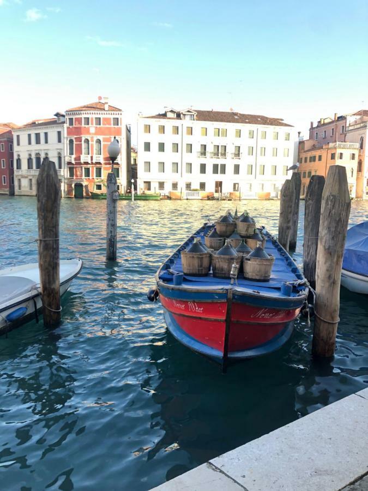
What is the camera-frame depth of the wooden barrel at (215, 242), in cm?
700.2
